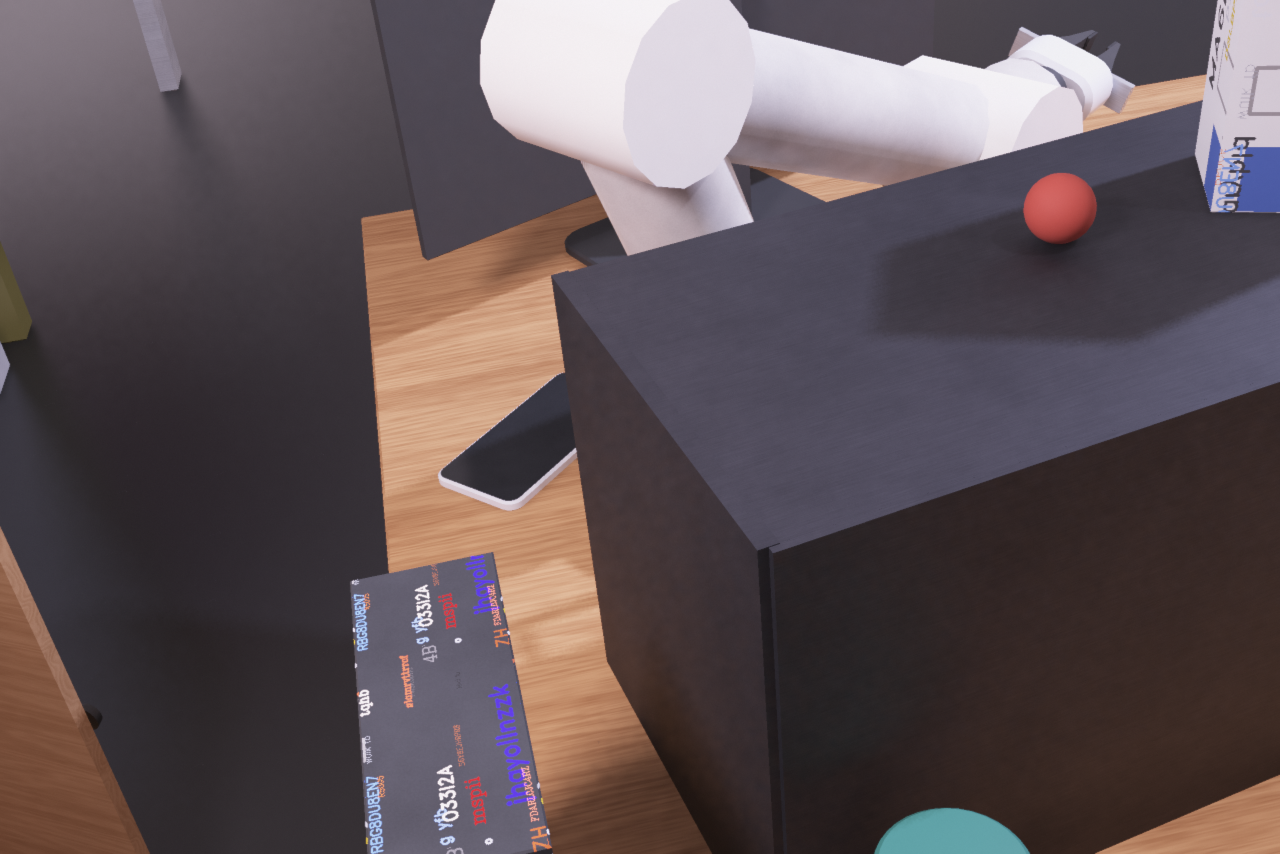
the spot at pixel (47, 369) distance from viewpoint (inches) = 108
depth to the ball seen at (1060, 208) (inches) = 25
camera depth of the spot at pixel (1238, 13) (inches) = 25
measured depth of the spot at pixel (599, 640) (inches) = 33
